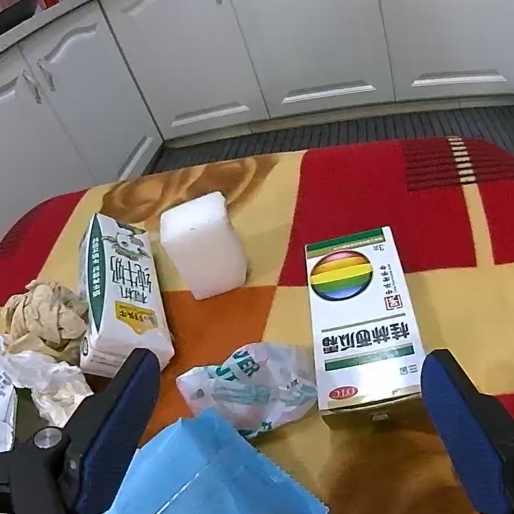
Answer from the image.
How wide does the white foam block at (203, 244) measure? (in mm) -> 43 millimeters
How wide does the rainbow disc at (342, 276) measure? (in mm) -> 34 millimeters
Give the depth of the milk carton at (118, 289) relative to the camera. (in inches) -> It's roughly 8.9 inches from the lens.
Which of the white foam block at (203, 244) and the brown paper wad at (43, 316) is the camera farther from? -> The white foam block is farther.
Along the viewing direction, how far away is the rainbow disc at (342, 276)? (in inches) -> Around 8.4 inches.
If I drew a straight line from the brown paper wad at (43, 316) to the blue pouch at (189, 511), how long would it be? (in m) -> My estimate is 0.128 meters.
